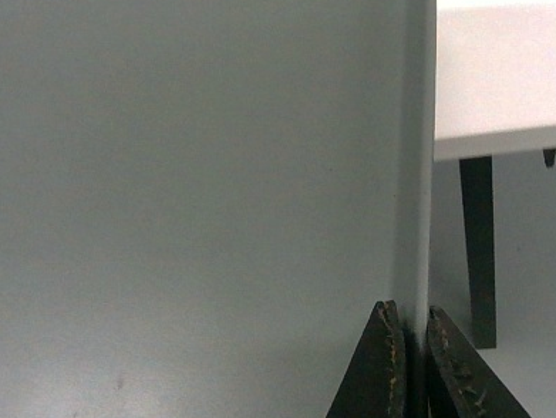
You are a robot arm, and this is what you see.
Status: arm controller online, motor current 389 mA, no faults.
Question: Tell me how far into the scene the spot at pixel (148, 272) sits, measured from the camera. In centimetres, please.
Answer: 13 cm

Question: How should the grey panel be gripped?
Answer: By its thin raised edge.

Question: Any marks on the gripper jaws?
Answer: Yes, the dark jaws have scuffed, brownish worn patches.

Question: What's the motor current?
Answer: The motor current is 389 mA.

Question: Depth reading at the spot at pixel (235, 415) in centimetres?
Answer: 11 cm

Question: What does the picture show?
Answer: Dark gripper jaws are at the edge of a large, smooth grey surface, with a white slab and a black leg-like piece to the right.

